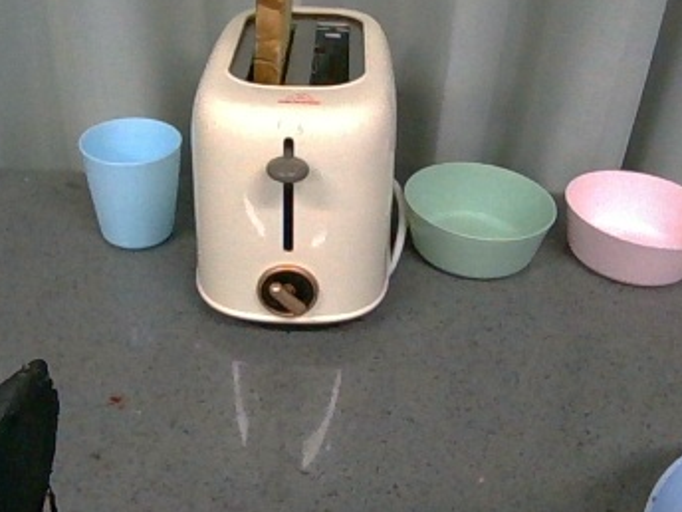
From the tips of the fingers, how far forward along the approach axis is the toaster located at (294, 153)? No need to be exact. 34 cm along the approach axis.
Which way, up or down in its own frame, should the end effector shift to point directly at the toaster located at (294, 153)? You'd move down.
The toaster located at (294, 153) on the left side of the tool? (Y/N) Y
